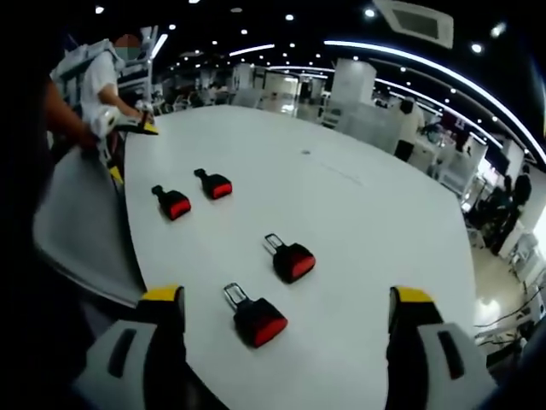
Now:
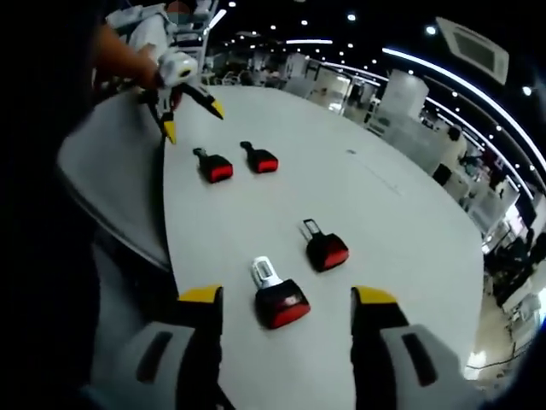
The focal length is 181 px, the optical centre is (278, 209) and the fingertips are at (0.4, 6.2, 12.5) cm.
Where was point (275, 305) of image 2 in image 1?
[254, 325]
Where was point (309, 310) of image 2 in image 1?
[286, 323]
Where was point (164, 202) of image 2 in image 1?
[134, 246]
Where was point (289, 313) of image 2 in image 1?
[269, 330]
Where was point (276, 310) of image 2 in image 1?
[256, 329]
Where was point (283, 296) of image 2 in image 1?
[259, 315]
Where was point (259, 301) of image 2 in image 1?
[238, 323]
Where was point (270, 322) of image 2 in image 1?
[253, 341]
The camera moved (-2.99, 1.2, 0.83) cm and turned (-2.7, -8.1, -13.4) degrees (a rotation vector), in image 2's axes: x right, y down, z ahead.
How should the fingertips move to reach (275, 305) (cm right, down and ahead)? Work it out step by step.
In image 1: (254, 325)
Lens distortion: too large to triangulate
Estimated depth ≈ 16.8 cm
Right of the camera ≈ -0.4 cm
Down from the camera ≈ 10.0 cm
From the fingertips = (right, down, depth) − fingertips = (-0.4, 10.0, 16.8) − (0.4, 6.2, 12.5) = (-0.8, 3.8, 4.3) cm
Would closing now pinch that exact spot? no
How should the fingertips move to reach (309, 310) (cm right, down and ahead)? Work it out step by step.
In image 1: (286, 323)
Lens distortion: too large to triangulate
Estimated depth ≈ 18.0 cm
Right of the camera ≈ 3.4 cm
Down from the camera ≈ 11.4 cm
From the fingertips = (right, down, depth) − fingertips = (3.4, 11.4, 18.0) − (0.4, 6.2, 12.5) = (3.0, 5.2, 5.5) cm
Would closing now pinch that exact spot? no
